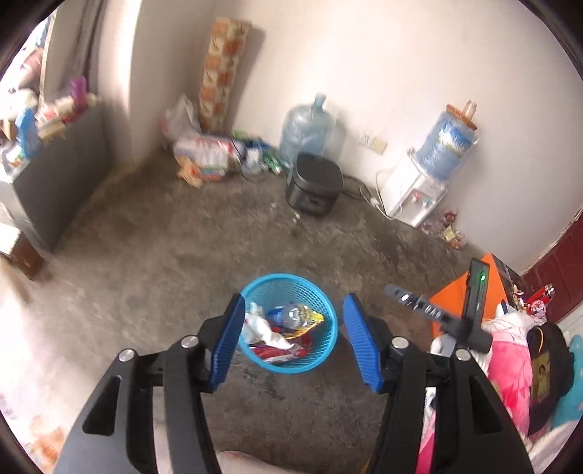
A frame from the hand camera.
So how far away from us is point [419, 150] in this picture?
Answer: approximately 110 centimetres
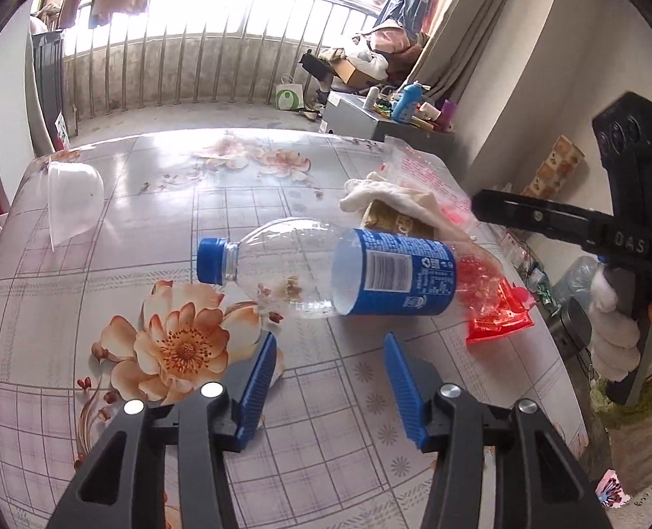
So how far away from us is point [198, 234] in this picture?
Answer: approximately 23 centimetres
